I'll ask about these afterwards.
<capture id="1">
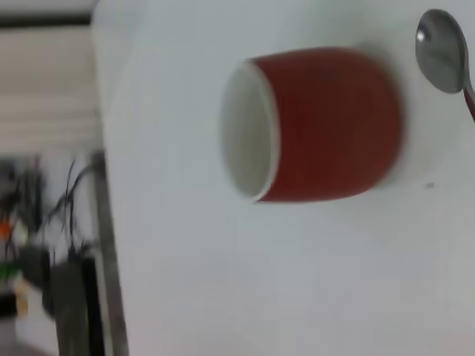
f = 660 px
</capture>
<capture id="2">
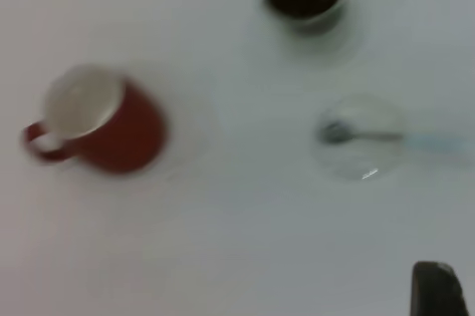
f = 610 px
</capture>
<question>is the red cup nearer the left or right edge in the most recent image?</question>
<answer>left</answer>
